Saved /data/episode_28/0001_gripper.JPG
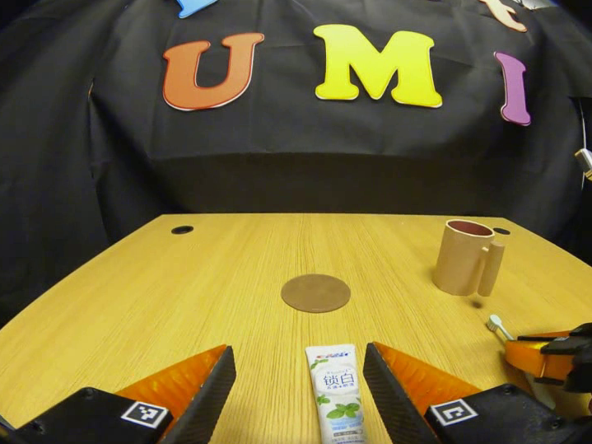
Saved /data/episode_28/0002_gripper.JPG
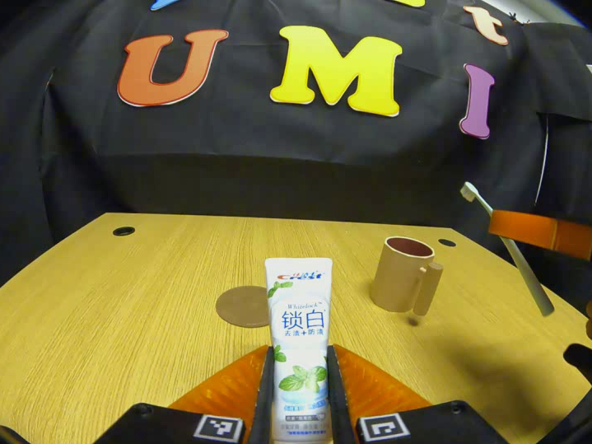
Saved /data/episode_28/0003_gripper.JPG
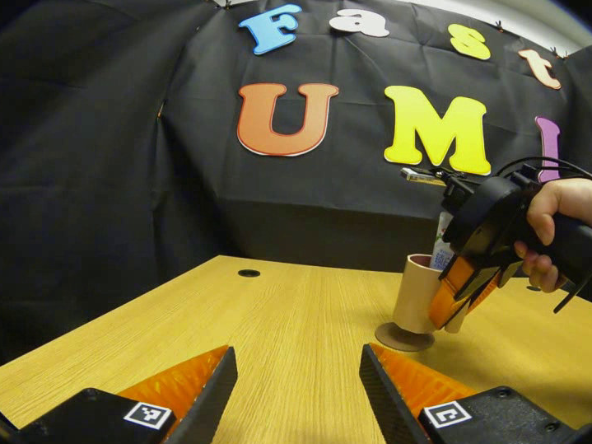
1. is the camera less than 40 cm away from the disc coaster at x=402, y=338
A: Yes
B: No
A
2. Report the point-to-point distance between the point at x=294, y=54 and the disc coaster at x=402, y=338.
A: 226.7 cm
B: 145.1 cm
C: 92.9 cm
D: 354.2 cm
C
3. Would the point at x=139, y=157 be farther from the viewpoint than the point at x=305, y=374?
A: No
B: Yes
B
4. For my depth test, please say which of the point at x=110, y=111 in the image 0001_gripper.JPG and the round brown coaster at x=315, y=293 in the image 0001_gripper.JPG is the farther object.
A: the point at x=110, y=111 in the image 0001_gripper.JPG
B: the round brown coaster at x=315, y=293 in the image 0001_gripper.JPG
A
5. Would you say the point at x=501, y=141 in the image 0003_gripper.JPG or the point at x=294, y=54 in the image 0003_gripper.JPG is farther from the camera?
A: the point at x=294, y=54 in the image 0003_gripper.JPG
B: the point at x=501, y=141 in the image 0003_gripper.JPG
A
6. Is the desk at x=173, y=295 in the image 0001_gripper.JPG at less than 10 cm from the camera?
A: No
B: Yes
A
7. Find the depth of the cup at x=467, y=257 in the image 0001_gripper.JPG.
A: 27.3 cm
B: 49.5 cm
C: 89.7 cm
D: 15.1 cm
A
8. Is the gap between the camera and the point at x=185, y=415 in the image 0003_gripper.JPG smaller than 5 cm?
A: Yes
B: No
B
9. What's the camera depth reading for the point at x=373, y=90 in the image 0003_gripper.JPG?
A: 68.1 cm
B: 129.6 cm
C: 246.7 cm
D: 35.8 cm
A
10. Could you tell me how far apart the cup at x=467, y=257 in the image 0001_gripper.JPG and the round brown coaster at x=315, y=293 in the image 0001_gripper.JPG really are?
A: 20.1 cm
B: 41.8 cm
A
